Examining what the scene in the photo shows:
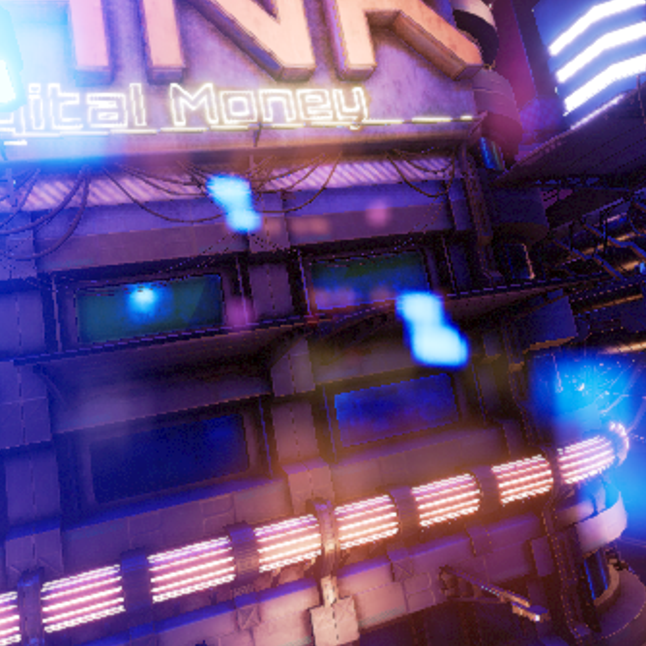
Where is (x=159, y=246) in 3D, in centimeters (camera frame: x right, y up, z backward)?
(-334, 160, -1246)

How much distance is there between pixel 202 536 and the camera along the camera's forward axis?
11977 mm

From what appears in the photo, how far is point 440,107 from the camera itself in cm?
1376

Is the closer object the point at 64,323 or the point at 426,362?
the point at 64,323

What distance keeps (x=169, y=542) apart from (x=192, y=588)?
1019 mm

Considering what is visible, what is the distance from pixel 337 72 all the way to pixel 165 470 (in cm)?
902

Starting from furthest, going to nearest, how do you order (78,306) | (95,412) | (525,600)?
1. (78,306)
2. (95,412)
3. (525,600)

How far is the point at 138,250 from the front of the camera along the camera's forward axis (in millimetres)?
12320

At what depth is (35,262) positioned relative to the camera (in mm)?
11649

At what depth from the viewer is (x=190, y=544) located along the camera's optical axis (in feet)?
37.8

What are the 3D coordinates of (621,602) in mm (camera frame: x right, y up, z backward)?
(7061, -6513, -15528)

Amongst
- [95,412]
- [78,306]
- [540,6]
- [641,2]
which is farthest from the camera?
[540,6]

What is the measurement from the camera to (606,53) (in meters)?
45.5

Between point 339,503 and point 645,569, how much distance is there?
89.2ft

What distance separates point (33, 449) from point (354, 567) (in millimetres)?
6542

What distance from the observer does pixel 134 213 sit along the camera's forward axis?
12.4 metres

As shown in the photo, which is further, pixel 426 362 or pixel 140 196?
pixel 426 362

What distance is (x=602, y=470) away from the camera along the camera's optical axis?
1483 cm

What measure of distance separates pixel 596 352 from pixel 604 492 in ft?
20.5

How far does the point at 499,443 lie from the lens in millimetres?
14152

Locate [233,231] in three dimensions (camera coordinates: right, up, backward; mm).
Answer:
(-1922, 1996, -12978)

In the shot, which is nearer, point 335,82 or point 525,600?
point 525,600

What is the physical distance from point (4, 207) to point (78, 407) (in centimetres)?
398
